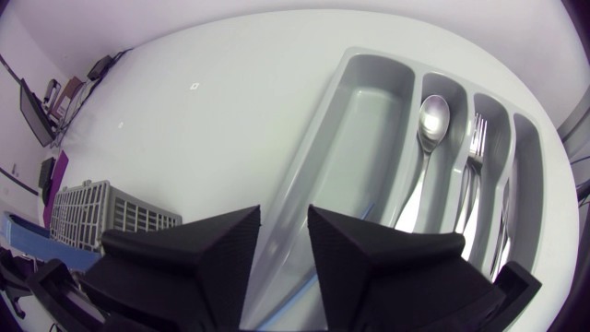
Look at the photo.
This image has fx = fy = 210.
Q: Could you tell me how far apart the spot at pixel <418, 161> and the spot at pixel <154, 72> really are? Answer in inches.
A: 23.6
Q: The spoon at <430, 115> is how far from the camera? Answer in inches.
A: 7.4
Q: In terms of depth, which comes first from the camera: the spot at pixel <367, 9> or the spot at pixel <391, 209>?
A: spot at pixel <391, 209>
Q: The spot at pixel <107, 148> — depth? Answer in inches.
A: 14.4
